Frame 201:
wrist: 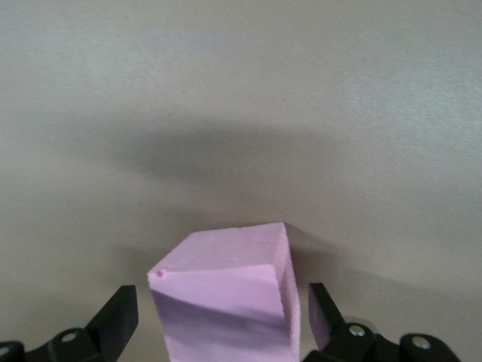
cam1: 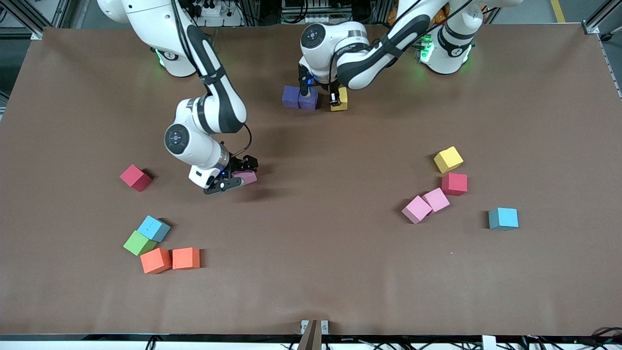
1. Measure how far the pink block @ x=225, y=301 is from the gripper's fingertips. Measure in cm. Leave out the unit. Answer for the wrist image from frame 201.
3.9
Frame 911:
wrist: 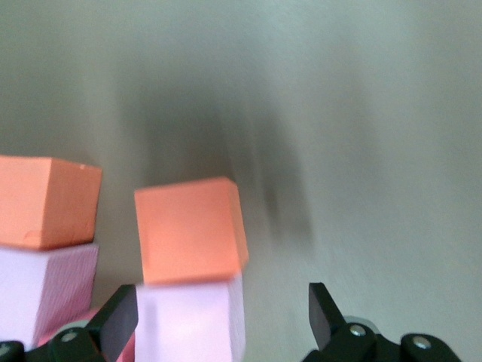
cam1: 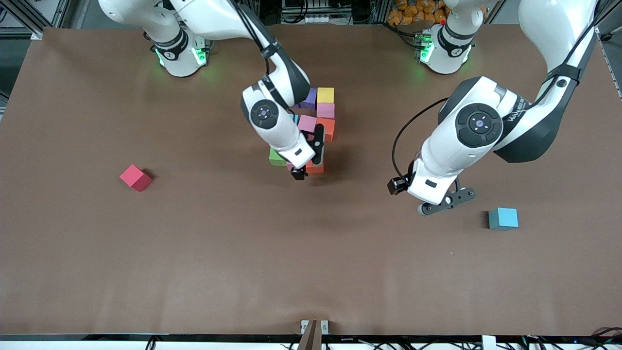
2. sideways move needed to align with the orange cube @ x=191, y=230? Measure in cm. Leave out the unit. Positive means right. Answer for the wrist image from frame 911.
-2.0
